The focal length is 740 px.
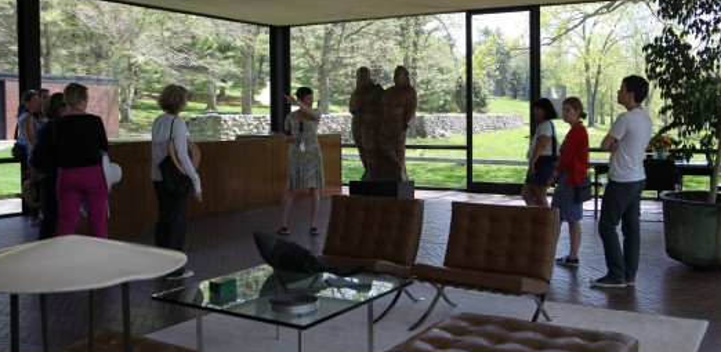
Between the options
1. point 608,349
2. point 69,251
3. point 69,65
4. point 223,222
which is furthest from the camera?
point 69,65

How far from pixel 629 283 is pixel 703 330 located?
1406 millimetres

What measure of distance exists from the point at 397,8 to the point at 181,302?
30.2 ft

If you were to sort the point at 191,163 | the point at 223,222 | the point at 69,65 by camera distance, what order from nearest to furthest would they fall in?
the point at 191,163 < the point at 223,222 < the point at 69,65

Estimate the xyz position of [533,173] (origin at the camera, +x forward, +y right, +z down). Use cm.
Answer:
(777, 184, -3)

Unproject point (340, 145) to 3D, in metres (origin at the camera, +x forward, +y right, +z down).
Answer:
(13.10, -0.35, -0.54)

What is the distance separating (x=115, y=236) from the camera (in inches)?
355

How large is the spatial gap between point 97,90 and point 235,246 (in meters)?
7.84

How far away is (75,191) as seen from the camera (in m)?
6.20

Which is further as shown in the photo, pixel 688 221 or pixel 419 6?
pixel 419 6

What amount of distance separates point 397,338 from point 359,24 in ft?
46.2

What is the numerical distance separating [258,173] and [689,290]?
686 centimetres

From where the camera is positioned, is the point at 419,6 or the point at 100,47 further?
the point at 100,47

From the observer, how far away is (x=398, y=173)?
9.27 metres

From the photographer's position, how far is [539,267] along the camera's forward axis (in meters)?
4.90

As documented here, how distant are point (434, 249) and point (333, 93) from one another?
1109 cm

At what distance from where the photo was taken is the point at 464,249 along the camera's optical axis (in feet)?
17.1

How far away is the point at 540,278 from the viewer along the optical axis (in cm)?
486

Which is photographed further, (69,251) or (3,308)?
(3,308)

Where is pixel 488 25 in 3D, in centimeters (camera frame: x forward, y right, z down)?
(1317, 230, -270)

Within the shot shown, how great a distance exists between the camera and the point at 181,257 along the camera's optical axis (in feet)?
7.78

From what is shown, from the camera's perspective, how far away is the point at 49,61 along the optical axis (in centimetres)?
1539

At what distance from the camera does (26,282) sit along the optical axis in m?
2.05
